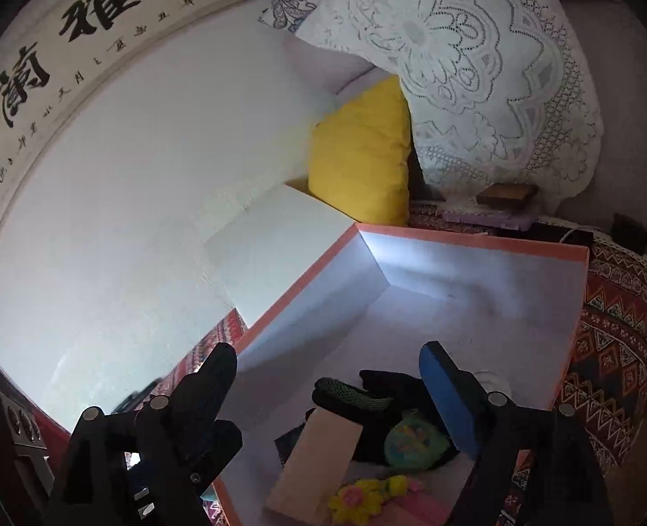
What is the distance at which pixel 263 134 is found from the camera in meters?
0.74

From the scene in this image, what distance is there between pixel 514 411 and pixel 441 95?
0.50 m

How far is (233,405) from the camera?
32.2 cm

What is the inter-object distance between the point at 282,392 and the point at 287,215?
17.15 inches

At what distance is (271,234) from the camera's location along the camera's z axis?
2.099ft

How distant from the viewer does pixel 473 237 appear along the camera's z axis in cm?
23.7

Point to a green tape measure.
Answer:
[415,443]

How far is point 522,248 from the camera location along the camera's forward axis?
0.19 meters

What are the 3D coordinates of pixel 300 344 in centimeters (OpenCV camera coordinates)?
(-3.2, 11.4, 36.6)

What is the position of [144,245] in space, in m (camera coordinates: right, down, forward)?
(-0.528, -0.058, 0.668)

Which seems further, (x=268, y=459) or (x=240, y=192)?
(x=240, y=192)

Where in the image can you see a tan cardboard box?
[316, 459]

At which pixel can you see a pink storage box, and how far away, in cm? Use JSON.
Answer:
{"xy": [466, 240], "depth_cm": 24.3}

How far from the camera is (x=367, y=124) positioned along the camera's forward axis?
0.53 m

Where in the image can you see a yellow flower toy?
(356,498)

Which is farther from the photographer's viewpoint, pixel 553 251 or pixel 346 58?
pixel 346 58

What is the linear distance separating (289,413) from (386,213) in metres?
0.41

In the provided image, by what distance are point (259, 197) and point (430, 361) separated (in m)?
0.77

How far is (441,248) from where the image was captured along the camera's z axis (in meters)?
0.27

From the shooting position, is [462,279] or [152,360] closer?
[462,279]

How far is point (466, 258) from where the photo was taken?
0.832 feet
